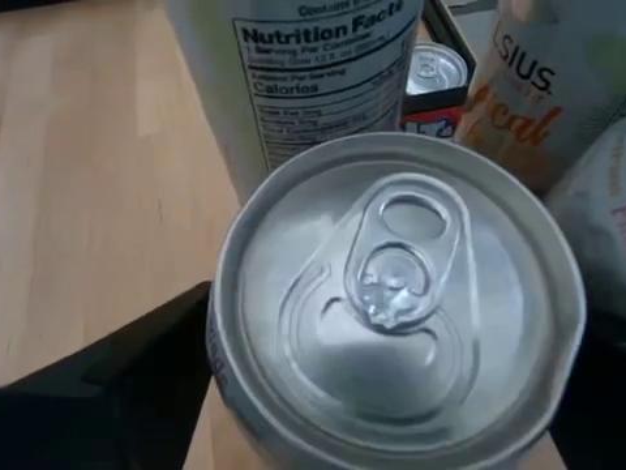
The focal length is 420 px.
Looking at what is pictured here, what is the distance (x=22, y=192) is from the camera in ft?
1.332

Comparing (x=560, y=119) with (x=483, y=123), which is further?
(x=483, y=123)

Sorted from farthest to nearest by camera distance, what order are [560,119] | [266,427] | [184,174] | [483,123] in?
[184,174], [483,123], [560,119], [266,427]

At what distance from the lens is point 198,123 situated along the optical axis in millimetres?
436

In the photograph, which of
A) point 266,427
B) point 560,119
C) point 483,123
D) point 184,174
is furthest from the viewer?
point 184,174

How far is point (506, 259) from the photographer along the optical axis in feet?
0.248

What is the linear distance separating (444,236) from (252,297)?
0.036m

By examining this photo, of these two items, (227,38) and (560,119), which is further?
(560,119)

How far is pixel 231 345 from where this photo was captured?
70 millimetres

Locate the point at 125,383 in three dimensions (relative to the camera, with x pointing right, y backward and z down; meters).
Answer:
(-0.027, -0.061, 0.021)

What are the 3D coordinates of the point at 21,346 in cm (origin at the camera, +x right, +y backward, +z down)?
(-22.8, -33.4, 8.7)

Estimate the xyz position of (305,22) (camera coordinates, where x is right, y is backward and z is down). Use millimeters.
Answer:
(-1, -74, -37)

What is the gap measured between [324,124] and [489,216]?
0.041 metres

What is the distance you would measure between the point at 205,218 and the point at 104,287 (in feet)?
0.328

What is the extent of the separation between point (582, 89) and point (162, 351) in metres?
0.117

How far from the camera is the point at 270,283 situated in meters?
0.076

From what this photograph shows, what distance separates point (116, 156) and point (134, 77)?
11.0 cm

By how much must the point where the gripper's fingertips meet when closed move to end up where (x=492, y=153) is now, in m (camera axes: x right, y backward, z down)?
(0.048, -0.034, -0.047)

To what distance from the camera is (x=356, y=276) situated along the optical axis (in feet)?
0.236

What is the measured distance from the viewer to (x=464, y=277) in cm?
7.3

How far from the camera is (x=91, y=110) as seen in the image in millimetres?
453

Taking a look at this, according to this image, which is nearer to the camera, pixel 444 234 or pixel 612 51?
pixel 444 234

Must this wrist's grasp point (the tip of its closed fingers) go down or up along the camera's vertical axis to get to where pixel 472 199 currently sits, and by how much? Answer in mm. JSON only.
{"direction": "up", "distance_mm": 26}

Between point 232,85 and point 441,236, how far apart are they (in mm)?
53

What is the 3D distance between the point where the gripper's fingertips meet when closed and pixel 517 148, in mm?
74

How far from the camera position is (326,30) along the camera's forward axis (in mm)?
76

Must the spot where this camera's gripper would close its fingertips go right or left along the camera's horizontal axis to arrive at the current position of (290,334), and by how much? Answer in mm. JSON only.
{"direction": "left", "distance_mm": 17}
